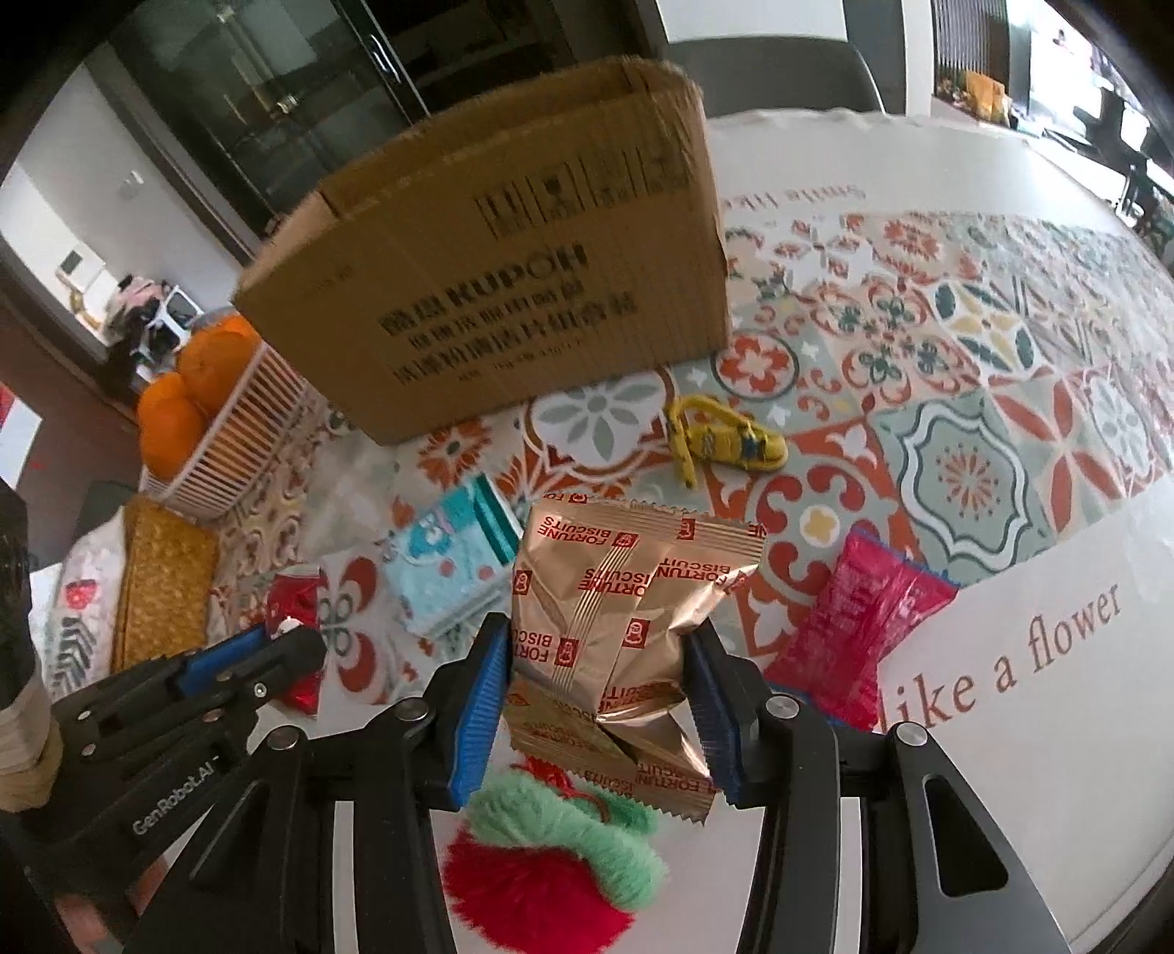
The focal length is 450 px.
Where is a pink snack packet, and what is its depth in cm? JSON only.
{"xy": [866, 624], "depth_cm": 14.1}
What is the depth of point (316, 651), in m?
0.144
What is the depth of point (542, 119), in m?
0.208
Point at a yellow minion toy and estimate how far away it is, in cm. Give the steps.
Pixel: (723, 439)
Edges: (668, 446), (762, 426)
Apparent size = √((762 − 668)² + (446 − 426)²) = 96 px
True size ≈ 4.5 cm
Distance = focal length × true size / apparent size = 450 × 4.5 / 96 = 21.1 cm
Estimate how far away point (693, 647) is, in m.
0.095
